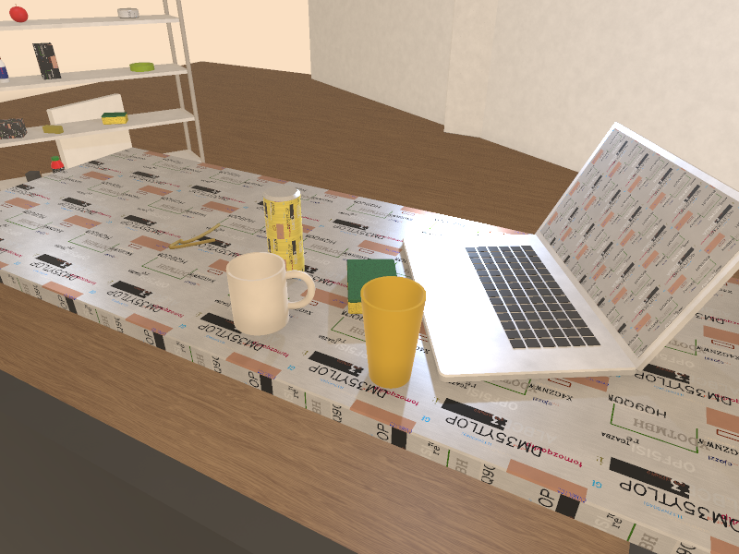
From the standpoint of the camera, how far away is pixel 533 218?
2664 millimetres

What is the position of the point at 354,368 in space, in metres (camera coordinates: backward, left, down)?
(-0.633, 0.018, 0.110)

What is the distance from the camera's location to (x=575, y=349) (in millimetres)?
651

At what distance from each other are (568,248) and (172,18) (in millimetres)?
2213

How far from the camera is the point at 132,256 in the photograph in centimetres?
85.9

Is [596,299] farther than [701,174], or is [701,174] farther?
[596,299]

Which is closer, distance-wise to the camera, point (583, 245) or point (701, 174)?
point (701, 174)

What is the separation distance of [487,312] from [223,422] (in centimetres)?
101.4

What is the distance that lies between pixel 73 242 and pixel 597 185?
858 millimetres

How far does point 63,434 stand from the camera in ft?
0.878

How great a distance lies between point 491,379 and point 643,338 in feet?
0.620

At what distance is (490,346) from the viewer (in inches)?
25.72

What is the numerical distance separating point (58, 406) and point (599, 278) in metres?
0.664

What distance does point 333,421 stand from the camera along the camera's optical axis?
4.874 feet

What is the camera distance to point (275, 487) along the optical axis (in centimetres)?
129.8

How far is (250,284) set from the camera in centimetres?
64.5

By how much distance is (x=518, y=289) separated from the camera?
2.516ft

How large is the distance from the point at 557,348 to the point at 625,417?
112mm

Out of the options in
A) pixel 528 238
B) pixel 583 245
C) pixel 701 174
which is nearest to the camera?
pixel 701 174

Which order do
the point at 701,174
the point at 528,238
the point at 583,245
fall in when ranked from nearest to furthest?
the point at 701,174 < the point at 583,245 < the point at 528,238

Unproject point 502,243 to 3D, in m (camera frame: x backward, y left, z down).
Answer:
(-0.890, -0.224, -0.057)

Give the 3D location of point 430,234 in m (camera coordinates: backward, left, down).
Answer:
(-0.943, -0.108, -0.076)

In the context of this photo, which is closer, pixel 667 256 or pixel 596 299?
pixel 667 256
